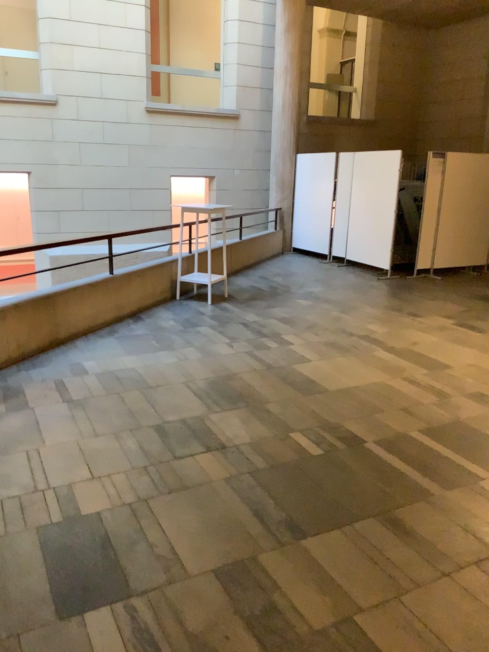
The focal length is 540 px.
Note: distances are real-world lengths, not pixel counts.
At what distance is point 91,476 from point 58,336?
91.4 inches

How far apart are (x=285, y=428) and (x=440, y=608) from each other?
1598 millimetres

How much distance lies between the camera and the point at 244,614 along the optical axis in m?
2.05

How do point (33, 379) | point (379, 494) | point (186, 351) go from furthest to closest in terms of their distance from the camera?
point (186, 351) > point (33, 379) > point (379, 494)

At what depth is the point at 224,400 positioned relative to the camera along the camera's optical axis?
3.95 metres

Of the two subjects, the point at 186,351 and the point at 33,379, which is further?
the point at 186,351

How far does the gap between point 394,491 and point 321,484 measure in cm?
39

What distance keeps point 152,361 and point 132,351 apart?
31 centimetres

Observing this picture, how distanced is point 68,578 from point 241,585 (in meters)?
0.70

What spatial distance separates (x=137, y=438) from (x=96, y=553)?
1048mm

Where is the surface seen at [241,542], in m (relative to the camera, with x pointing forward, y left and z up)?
(2.43, 0.01, -1.00)

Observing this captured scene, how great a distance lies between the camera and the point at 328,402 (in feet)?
13.0

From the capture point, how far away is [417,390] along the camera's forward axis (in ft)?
13.8

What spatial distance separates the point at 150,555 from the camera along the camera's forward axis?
234 centimetres

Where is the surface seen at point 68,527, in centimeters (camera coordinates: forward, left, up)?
(250, 80, -96)

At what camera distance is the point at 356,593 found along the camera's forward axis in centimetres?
216

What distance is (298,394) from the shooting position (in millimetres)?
4082

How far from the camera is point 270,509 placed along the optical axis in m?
2.68

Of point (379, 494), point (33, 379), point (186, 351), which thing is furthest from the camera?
point (186, 351)

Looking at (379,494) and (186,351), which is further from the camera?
(186,351)

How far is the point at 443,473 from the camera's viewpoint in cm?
304

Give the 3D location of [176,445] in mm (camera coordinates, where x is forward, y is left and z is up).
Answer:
(3277, 409, -766)
